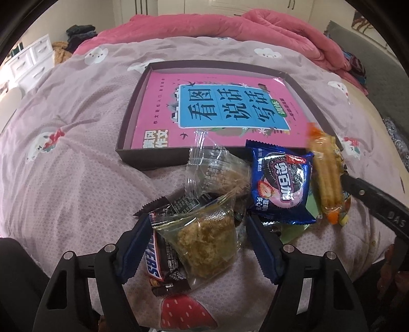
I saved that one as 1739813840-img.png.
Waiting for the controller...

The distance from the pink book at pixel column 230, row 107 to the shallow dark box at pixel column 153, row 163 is 14.5 centimetres.
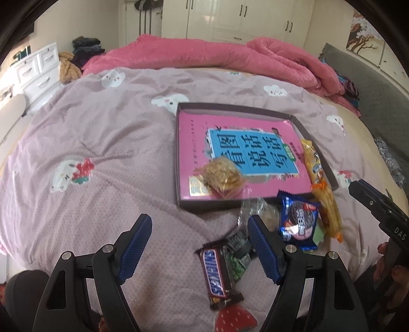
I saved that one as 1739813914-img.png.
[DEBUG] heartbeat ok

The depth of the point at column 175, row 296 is 13.9 centimetres.
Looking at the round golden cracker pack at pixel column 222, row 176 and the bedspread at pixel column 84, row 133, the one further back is the bedspread.
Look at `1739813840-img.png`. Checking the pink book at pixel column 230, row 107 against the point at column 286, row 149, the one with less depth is the point at column 286, row 149.
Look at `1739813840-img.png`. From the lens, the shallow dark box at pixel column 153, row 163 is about 15.4 centimetres away.
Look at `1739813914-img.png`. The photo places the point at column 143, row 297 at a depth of 13.2 centimetres.
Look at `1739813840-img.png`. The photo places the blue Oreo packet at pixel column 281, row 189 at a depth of 11.6 centimetres.
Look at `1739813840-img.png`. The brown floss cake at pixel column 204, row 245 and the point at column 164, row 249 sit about 3.4 centimetres from each other.
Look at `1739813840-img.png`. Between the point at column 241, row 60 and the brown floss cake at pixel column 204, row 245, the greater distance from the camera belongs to the point at column 241, row 60.
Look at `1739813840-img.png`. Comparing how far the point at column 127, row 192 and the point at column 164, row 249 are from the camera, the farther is the point at column 127, row 192.
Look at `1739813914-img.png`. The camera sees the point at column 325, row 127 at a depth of 36.4 centimetres.
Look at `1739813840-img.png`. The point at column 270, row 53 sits 36.5 centimetres from the camera.
